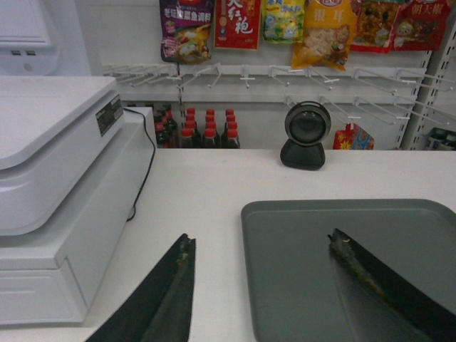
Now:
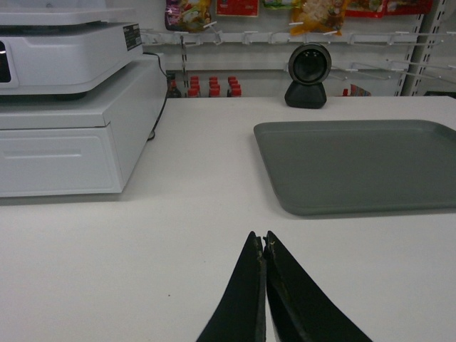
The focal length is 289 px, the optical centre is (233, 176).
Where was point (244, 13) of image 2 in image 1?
[243, 47]
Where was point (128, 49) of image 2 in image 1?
[102, 134]
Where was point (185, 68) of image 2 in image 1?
[182, 99]
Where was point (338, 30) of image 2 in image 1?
[341, 66]
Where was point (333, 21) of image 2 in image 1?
[337, 56]
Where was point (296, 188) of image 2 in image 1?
[280, 311]
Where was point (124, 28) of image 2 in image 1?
[97, 114]
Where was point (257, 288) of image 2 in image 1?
on the gripper
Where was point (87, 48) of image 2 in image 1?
[37, 182]
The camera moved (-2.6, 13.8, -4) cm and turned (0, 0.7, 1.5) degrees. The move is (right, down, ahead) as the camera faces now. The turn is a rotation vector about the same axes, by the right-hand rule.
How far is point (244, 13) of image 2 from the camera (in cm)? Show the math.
In image 1: (243, 47)
Lens distortion: small
With the camera's turn undone = (243, 47) rotated by (0, -0.7, -1.5) degrees = (236, 47)
Shift in y = 47 - 13 = 34 px
Pixels from centre = 47 - 176 = -129 px
Depth = (focal length · move down - pixels from centre · move ahead) / shift = (289 · 13.8 - (-129) · (-4)) / 34 = (3988.2 - 516) / 34 = 3472.2 / 34 = 102.1 cm
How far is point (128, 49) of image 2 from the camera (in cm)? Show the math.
In image 1: (102, 134)
Lens distortion: small
With the camera's turn undone = (102, 134) rotated by (0, -0.7, -1.5) degrees = (97, 137)
Shift in y = 137 - 49 = 88 px
Pixels from centre = 137 - 176 = -39 px
Depth = (focal length · move down - pixels from centre · move ahead) / shift = (289 · 13.8 - (-39) · (-4)) / 88 = (3988.2 - 156) / 88 = 3832.2 / 88 = 43.5 cm
